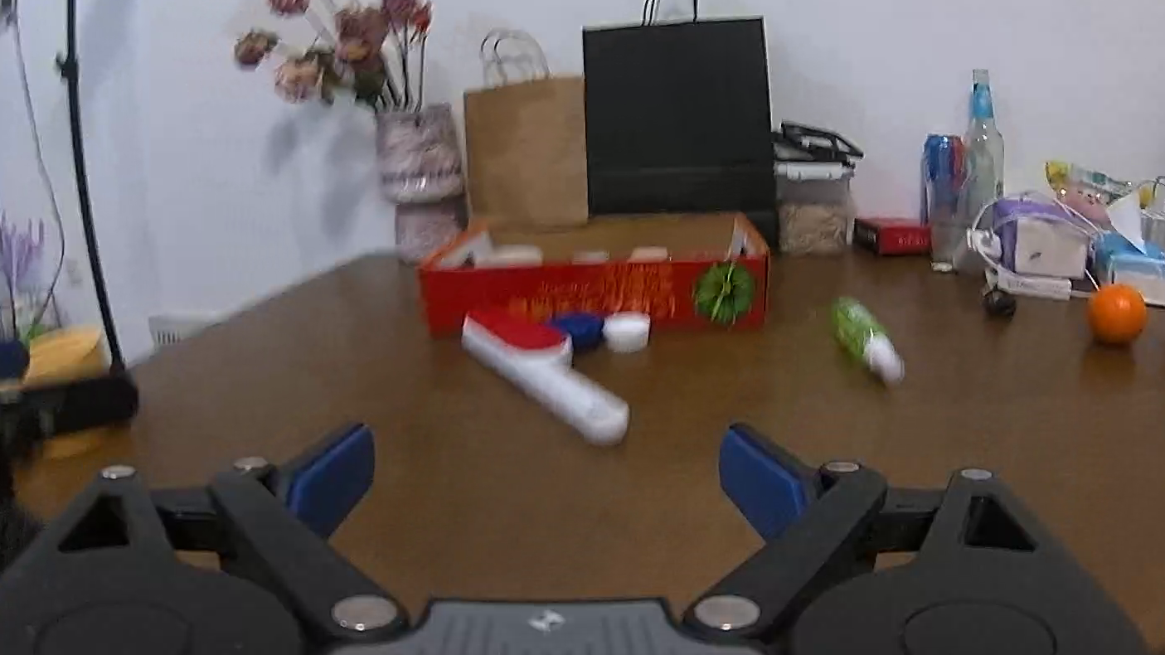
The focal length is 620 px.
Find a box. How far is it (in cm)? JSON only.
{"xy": [711, 280], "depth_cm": 53.1}
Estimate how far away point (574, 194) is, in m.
0.875
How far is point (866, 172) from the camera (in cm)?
82.4
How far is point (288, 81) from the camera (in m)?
0.807
